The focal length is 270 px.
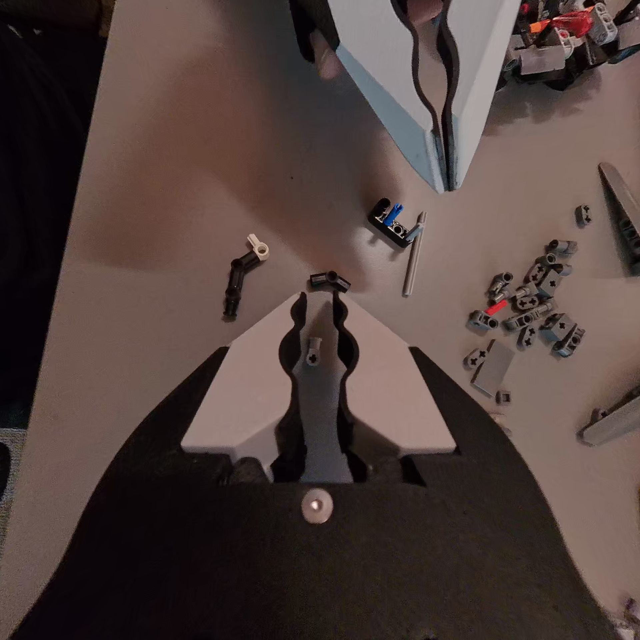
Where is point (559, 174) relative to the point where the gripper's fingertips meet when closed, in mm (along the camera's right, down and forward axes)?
(173, -90, 42)

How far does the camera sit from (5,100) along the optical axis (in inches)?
7.09

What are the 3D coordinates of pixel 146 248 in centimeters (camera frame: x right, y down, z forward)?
(-9.8, -4.0, 15.1)

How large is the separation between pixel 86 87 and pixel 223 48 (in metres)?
0.19

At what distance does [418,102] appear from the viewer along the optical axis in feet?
0.31

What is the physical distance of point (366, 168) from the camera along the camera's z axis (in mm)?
175

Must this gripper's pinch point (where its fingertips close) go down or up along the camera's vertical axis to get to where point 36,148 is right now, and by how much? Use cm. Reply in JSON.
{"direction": "up", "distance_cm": 10.8}

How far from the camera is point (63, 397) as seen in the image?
137mm

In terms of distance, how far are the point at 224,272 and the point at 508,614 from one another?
159 millimetres

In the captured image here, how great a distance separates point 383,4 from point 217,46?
5.47 inches

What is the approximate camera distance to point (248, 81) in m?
0.17

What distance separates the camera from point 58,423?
5.33 inches

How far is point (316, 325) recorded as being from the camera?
0.16 meters

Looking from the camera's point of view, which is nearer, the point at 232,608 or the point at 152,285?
the point at 232,608

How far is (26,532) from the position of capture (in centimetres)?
12.8

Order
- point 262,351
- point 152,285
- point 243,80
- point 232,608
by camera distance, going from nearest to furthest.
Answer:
1. point 232,608
2. point 262,351
3. point 152,285
4. point 243,80

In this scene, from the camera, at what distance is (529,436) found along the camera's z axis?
0.17 meters

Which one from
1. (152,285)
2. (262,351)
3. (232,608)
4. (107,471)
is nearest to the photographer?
(232,608)

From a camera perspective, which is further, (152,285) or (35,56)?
(35,56)

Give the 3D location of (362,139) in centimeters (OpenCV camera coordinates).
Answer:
(2.8, -11.9, 17.7)

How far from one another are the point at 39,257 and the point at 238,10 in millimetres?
217

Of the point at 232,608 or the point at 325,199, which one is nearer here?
the point at 232,608

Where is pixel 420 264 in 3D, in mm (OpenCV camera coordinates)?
(64, -36, 172)

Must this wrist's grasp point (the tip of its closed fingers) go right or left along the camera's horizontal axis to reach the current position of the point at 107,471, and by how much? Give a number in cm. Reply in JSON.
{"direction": "left", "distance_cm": 4.7}

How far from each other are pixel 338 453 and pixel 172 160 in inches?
7.72

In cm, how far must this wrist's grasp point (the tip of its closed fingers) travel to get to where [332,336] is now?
2.6

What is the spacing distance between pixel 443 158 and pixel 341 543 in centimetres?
12.4
